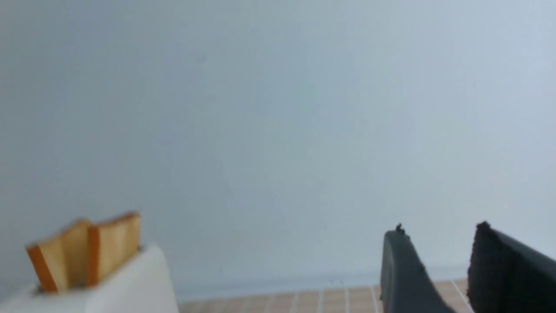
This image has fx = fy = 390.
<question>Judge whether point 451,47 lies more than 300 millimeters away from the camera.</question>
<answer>Yes</answer>
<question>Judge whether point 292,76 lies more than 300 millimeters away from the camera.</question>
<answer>Yes</answer>
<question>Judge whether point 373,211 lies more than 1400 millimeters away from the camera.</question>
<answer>No</answer>
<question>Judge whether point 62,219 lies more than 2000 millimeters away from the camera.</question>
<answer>No</answer>
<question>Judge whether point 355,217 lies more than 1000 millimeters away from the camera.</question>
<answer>No</answer>
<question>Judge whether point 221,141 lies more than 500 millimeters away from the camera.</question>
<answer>Yes</answer>
